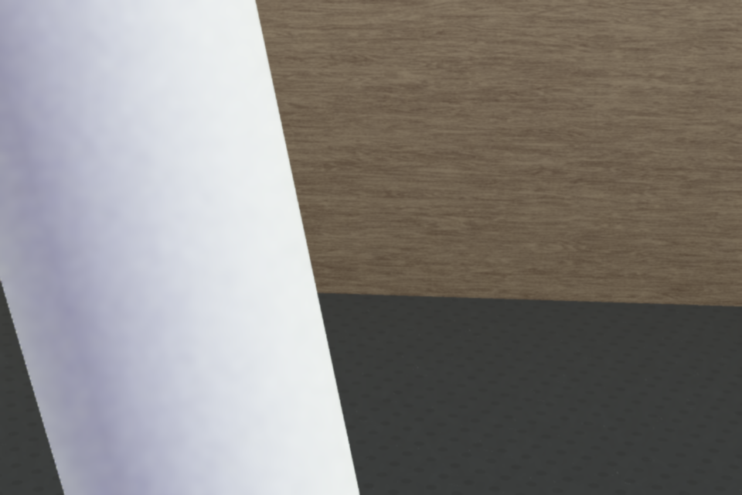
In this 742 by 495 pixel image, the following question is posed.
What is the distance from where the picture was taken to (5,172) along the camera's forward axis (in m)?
0.30

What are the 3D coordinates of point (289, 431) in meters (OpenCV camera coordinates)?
(-0.021, 0.047, 0.330)

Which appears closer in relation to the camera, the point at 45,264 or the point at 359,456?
the point at 45,264

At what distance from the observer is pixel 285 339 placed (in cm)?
32.8

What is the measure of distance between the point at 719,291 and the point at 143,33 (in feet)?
10.89

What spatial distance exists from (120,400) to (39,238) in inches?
1.73

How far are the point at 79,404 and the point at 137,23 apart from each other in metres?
0.10

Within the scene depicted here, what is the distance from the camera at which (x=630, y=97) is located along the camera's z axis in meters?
3.33

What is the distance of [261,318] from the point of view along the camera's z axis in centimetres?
32.0

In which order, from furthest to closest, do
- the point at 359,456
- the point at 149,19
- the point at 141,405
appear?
the point at 359,456
the point at 141,405
the point at 149,19

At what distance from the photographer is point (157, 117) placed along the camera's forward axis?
29.5 cm

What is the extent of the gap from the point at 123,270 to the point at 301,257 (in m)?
0.05

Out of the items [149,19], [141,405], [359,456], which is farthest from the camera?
[359,456]

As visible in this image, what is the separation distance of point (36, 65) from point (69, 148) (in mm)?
20

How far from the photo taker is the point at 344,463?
35.7 centimetres

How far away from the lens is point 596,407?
2816 millimetres

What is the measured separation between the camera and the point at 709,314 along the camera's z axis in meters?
3.40

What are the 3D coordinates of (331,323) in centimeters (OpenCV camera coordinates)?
(-9.9, 19.3, 330.9)

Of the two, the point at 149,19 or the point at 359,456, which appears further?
the point at 359,456

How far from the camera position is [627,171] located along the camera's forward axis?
338.3 centimetres

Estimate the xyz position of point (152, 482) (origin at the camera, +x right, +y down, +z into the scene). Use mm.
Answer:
(-54, 58, 322)
